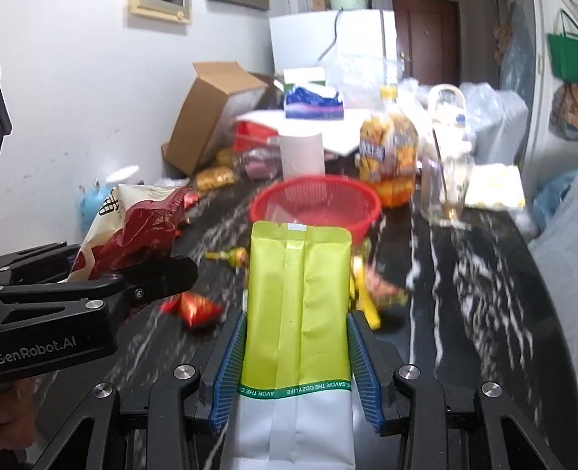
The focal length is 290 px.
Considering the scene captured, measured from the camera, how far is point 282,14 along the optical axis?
4.082ft

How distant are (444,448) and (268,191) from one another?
41.5 cm

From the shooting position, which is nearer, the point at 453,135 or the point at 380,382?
the point at 380,382

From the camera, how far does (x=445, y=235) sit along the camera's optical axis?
1.276 feet

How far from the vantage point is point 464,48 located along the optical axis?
2.492m

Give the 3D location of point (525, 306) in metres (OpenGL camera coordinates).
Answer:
(0.293, -0.087, -0.255)

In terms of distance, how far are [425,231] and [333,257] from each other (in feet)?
1.075

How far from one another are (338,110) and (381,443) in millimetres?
653

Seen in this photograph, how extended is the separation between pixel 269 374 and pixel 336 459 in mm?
43

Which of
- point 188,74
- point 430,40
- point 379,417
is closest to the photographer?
point 379,417

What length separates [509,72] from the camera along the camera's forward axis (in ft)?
4.417

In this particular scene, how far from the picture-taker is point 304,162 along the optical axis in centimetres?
46.2

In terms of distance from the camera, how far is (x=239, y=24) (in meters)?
0.872

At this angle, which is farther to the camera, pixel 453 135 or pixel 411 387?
pixel 453 135

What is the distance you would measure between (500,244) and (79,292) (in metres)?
0.490

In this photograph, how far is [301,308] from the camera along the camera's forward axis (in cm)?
12.0

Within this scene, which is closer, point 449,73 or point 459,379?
point 459,379

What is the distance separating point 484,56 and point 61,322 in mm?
3680

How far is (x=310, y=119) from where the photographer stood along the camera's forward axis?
650 mm

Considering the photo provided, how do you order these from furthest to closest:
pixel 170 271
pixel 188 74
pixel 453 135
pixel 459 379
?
pixel 188 74
pixel 453 135
pixel 459 379
pixel 170 271

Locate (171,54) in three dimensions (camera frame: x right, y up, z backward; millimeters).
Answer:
(-315, 480, -600)

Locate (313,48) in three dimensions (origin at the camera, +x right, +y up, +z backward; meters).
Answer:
(0.091, 0.747, -0.960)

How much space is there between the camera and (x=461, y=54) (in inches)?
102.91
